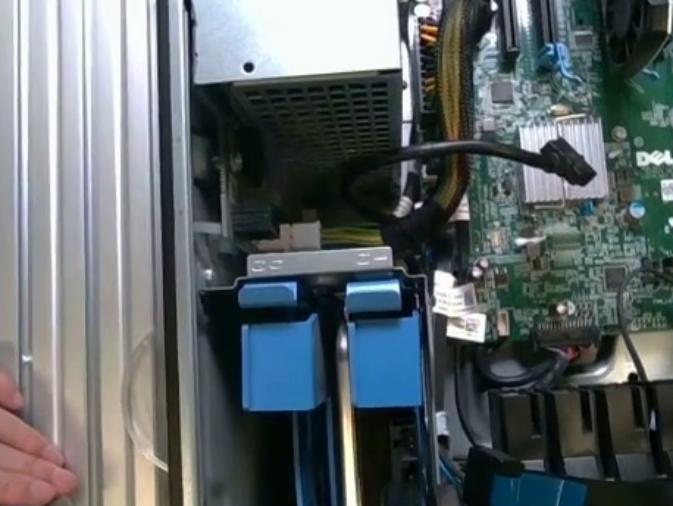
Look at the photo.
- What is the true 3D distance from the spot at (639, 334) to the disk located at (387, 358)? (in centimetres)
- That's roughly 20.3 cm.
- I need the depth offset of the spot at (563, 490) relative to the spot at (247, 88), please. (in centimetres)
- My estimate is -5.8 cm.
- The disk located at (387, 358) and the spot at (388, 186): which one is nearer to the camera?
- The disk located at (387, 358), I think.
